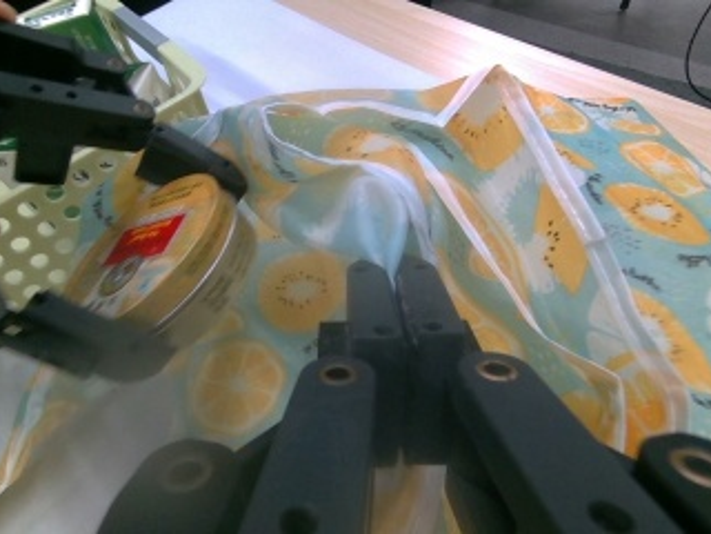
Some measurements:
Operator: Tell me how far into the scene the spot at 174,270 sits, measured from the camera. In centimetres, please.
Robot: approximately 13.5 centimetres
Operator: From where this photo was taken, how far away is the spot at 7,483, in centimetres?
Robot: approximately 21.1 centimetres
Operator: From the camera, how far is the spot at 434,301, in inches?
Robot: approximately 3.5 inches
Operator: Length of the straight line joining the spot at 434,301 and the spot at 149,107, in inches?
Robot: approximately 5.5 inches
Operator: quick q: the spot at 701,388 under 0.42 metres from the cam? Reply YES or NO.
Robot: YES
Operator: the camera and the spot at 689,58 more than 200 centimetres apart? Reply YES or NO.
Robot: NO
